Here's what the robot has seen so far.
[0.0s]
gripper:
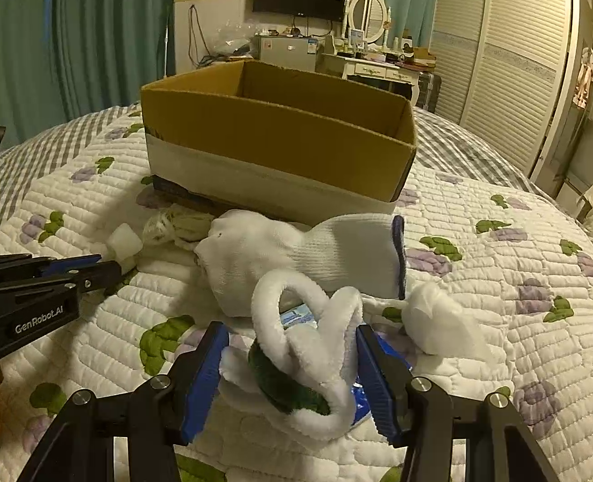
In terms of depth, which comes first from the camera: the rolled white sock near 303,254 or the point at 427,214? In the depth comparison of the rolled white sock near 303,254 and the point at 427,214, the closer one is the rolled white sock near 303,254.
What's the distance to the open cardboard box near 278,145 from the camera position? The open cardboard box near 278,145 has a depth from the camera of 177 mm.
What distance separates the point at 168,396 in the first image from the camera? The depth of the point at 168,396 in the first image is 64 mm.
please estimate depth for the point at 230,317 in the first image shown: The point at 230,317 in the first image shown lies at roughly 169 mm from the camera.
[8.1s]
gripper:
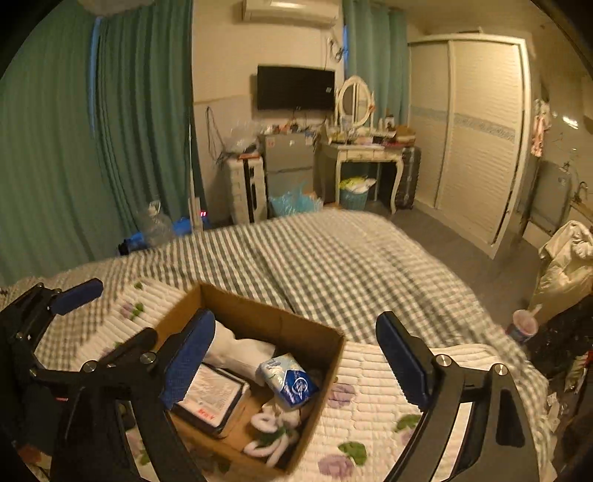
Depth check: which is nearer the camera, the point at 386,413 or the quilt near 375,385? Weighing the point at 386,413 against the quilt near 375,385 for camera distance, the nearer is the point at 386,413.
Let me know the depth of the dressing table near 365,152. Measured from the camera, the dressing table near 365,152 is 1819 mm away.
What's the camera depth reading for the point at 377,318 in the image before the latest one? As far as I can tell, the point at 377,318 in the image before the latest one is 182 mm from the camera.
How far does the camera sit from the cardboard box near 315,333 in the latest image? From where the picture was taken, the cardboard box near 315,333 in the latest image is about 275 mm away.
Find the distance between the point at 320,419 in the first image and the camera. The distance from the camera to the point at 320,419 in the first image is 87 mm.
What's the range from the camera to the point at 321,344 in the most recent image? The camera is separated from the point at 321,344 in the most recent image by 280 mm.
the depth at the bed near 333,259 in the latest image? Measured from the camera, the bed near 333,259 in the latest image is 502 mm away.
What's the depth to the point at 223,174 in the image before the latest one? The z-distance from the camera to the point at 223,174 in the image before the latest one is 203 mm.
